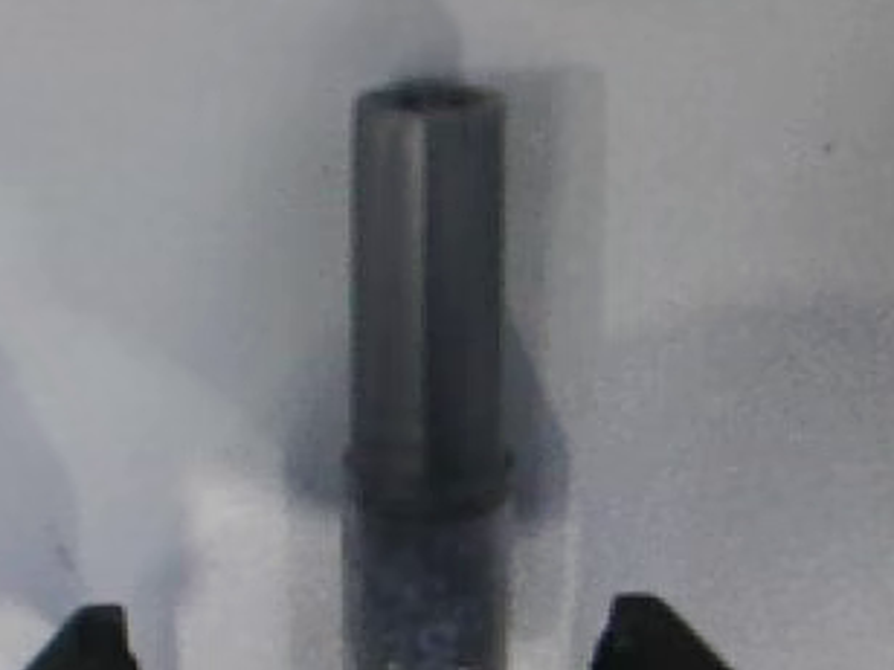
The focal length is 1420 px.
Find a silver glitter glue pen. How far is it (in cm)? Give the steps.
Pixel: (428, 526)
Endpoints: (349, 586), (503, 588)
Span in pixels = √((503 − 349)² + (588 − 586)²) = 154 px
Actual span ≈ 1.3 cm
Distance from the camera = focal length × actual span / span in pixels = 1420 × 1.3 / 154 = 12.0 cm
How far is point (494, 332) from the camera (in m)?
0.111
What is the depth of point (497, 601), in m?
0.118
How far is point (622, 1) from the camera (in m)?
0.110
